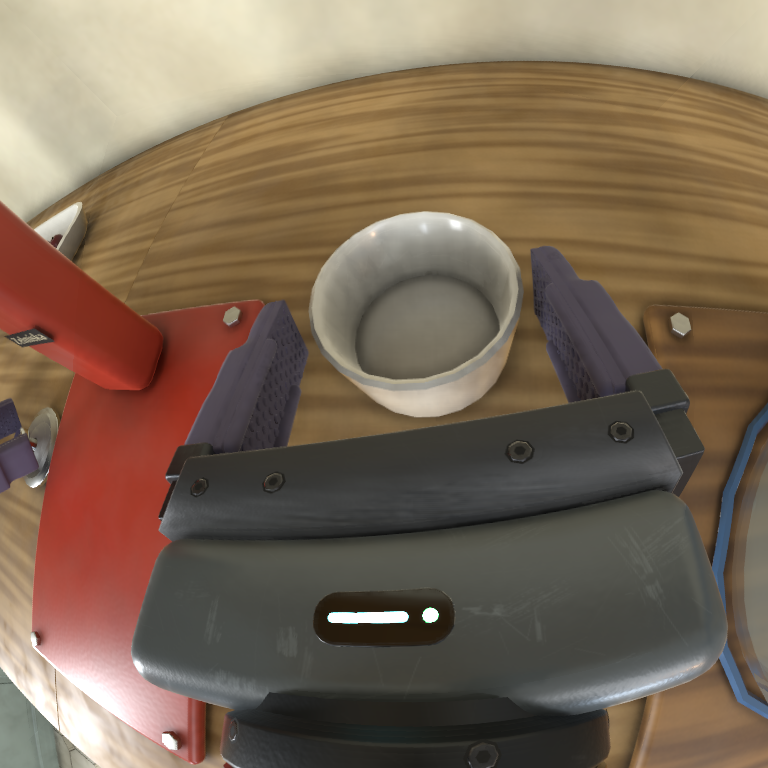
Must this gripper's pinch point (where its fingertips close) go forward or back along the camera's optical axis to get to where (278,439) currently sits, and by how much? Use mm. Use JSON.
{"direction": "back", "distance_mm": 25}

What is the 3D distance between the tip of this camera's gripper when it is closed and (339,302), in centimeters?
3.7

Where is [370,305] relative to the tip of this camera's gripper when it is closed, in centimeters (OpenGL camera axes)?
(-1.7, 0.7, -4.3)

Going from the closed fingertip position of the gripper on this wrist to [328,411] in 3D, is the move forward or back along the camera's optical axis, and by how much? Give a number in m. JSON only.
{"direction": "forward", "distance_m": 0.033}

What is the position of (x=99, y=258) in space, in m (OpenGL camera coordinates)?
(-0.285, 0.126, -0.311)

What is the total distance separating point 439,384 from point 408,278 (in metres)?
0.083

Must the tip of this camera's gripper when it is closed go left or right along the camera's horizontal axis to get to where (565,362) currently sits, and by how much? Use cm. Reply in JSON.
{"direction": "right", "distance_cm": 4.5}

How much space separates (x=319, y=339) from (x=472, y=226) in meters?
0.077

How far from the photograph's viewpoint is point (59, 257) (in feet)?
0.437

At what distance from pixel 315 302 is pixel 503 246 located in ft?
0.254

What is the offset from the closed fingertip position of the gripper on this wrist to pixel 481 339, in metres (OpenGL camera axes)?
(0.033, -0.012, -0.021)

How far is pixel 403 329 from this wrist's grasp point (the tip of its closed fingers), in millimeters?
33

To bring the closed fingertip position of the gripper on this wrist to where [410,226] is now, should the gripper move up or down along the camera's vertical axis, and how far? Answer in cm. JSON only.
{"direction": "up", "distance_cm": 3.8}

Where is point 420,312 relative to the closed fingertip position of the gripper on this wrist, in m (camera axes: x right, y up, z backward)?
(0.007, 0.002, -0.034)

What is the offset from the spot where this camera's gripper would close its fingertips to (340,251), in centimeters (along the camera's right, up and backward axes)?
(-2.9, 2.5, -1.3)

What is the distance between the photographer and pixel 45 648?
15.5 cm

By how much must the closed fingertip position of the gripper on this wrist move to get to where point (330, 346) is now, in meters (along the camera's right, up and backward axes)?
(-0.030, -0.018, 0.003)

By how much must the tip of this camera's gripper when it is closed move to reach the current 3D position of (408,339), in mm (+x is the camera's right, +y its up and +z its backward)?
(1, -11, -30)

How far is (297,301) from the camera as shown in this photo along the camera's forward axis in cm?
21.3

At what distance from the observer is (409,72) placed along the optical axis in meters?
0.301
